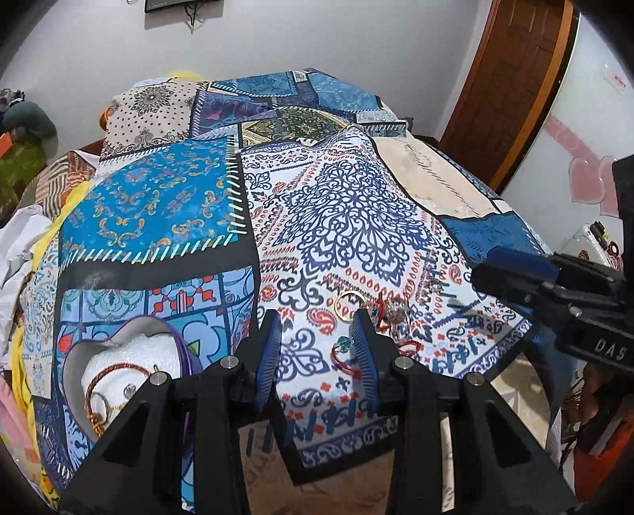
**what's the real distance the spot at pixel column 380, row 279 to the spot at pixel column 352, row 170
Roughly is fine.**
roughly 112 millimeters

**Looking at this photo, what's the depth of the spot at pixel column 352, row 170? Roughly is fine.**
Depth: 212 millimeters.

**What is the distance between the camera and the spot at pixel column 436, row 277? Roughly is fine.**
Close to 159 millimeters.

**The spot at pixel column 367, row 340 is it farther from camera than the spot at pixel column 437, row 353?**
No.

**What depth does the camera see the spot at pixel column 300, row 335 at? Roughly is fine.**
That's 125 millimeters.

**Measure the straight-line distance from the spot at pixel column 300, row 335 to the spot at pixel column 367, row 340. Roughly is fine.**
roughly 44 millimeters

